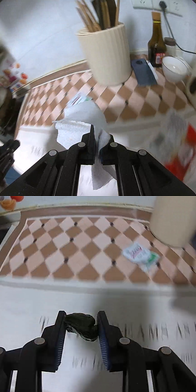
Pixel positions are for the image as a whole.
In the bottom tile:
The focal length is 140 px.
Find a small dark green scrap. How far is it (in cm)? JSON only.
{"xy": [81, 325], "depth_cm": 11.3}
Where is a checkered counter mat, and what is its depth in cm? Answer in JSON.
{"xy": [80, 251], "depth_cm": 37.5}
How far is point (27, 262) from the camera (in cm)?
36.9
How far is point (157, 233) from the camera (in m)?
0.392
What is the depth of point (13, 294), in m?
0.314
